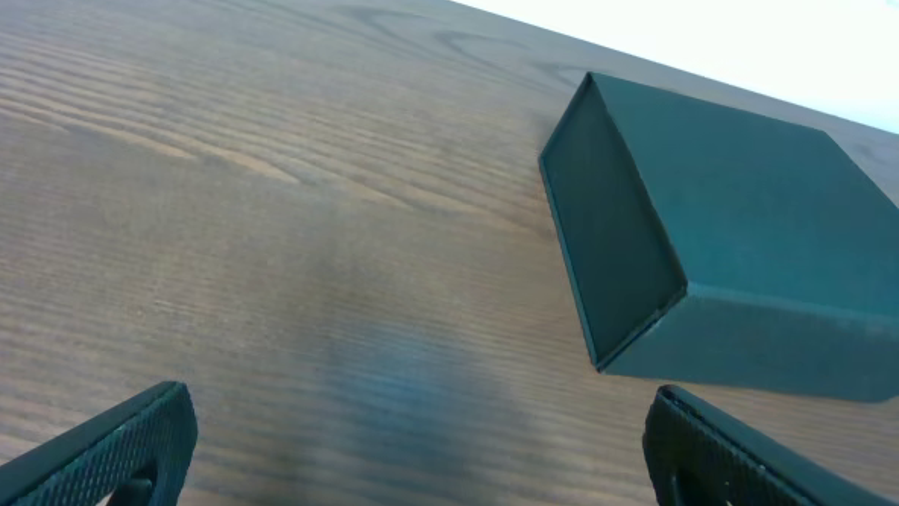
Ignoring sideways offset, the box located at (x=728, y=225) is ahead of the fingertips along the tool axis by 16 centimetres.
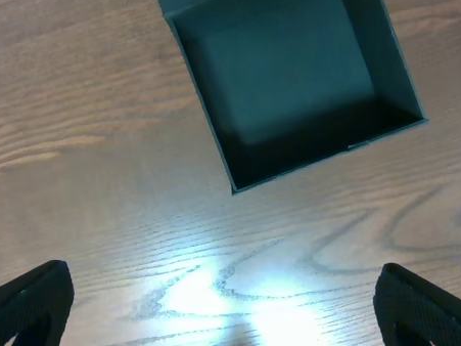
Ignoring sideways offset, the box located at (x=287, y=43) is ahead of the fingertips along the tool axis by 34 centimetres.
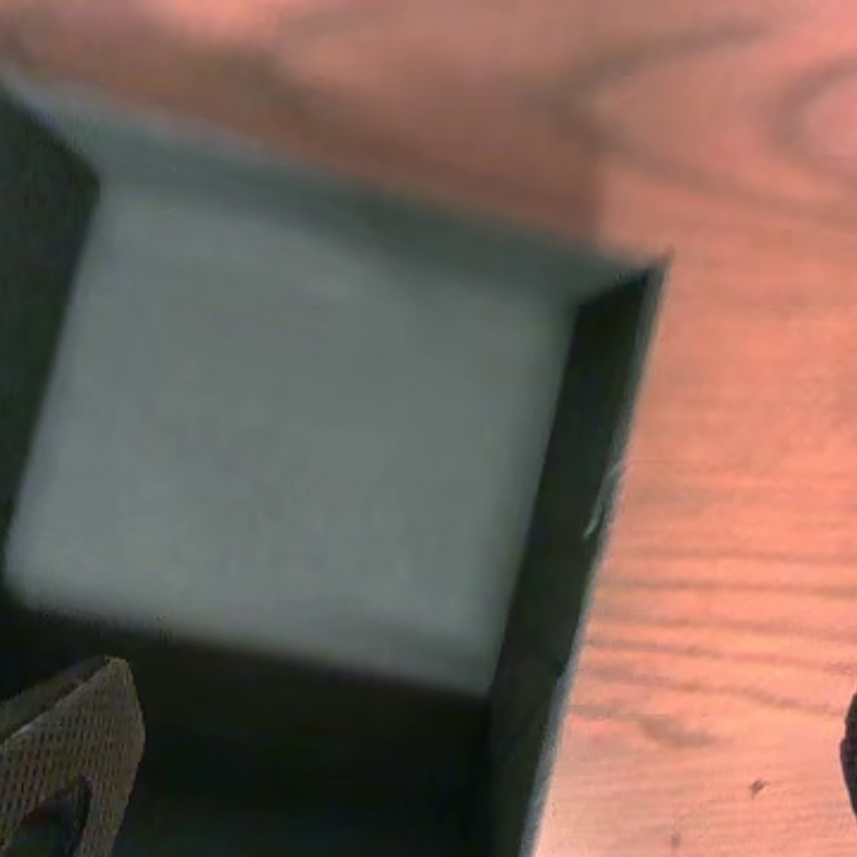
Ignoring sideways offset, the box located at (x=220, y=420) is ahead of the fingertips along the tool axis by 17 centimetres.
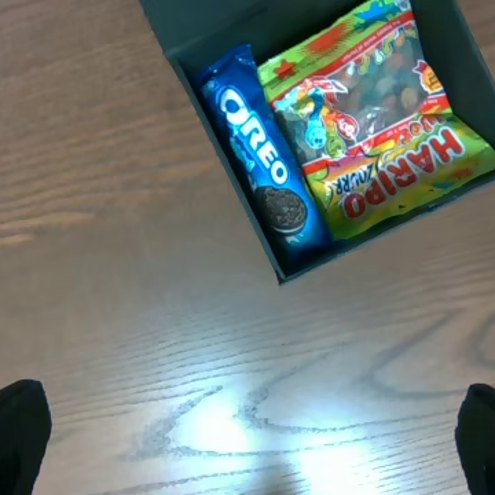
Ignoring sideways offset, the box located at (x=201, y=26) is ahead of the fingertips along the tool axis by 27 centimetres.
